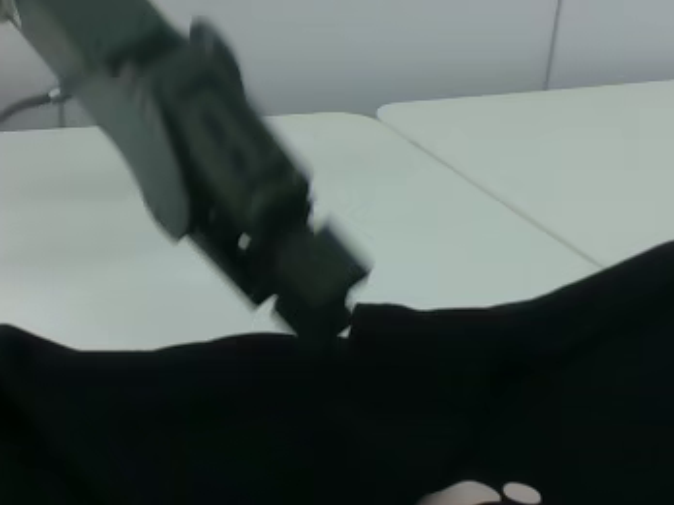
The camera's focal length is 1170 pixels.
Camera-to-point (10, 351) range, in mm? approx. 442 mm
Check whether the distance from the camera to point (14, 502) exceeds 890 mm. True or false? false
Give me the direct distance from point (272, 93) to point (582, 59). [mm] approx. 272 mm
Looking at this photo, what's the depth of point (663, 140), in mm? approx. 836 mm
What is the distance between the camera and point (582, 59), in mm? approx. 976 mm
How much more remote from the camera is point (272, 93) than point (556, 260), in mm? approx. 254 mm
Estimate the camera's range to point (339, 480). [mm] approx. 426 mm
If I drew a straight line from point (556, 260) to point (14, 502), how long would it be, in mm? approx. 335 mm
